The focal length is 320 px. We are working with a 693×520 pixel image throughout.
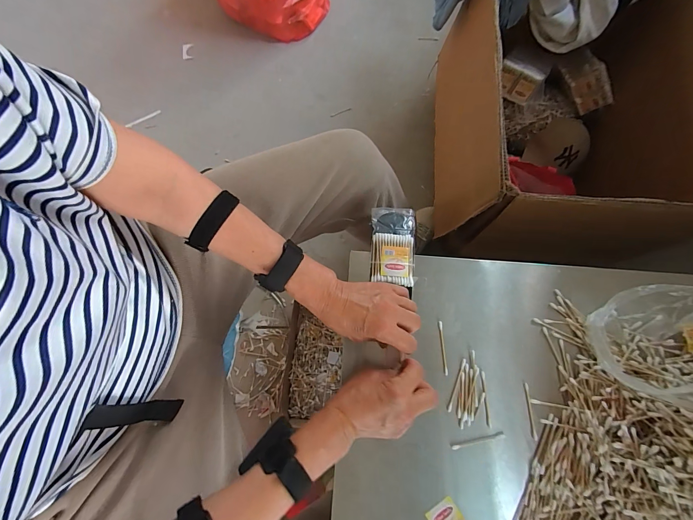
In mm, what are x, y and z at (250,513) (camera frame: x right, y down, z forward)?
(-85, 226, 285)

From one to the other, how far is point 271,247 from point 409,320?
189 millimetres

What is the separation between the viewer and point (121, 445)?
0.340m

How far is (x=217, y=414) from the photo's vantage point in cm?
41.2

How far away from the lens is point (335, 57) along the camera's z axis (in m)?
1.120

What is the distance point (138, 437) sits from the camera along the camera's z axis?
13.87 inches

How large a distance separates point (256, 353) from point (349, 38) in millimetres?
1089

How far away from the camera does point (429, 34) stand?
110.9 cm

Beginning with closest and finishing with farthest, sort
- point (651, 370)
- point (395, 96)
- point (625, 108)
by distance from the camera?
point (651, 370) < point (625, 108) < point (395, 96)

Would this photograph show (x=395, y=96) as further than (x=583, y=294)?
Yes

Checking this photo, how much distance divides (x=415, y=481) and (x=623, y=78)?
1033mm

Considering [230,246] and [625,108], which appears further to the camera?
[625,108]

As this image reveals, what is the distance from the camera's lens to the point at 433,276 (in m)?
0.466

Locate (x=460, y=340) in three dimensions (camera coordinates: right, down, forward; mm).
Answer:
(161, 113, 449)

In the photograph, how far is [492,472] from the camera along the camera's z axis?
414mm

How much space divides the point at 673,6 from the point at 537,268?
29.16 inches

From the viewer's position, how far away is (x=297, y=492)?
1.042 feet

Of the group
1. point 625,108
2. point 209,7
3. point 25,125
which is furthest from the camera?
point 209,7

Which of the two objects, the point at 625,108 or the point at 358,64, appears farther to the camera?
the point at 358,64

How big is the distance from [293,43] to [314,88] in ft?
0.557

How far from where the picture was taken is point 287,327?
90.3cm

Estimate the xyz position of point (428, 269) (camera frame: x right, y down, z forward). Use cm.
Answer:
(12.1, 1.3, 46.9)

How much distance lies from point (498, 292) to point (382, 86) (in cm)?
89.1
